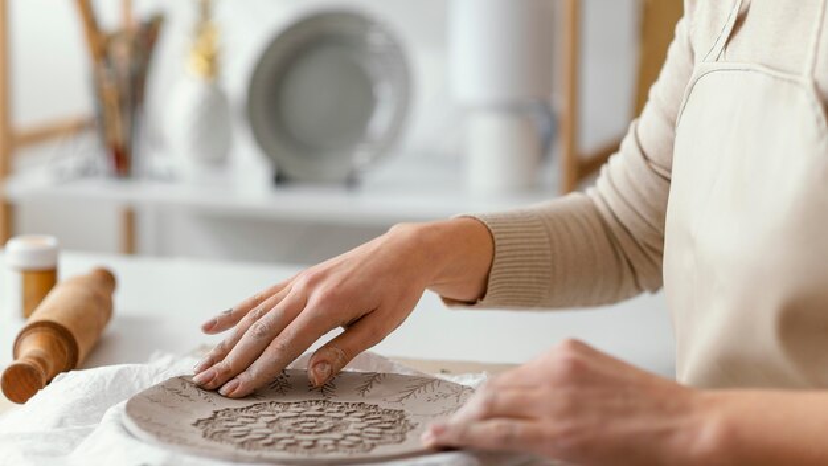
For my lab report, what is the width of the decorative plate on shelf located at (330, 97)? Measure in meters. 0.25
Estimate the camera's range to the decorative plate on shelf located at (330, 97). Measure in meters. 2.71
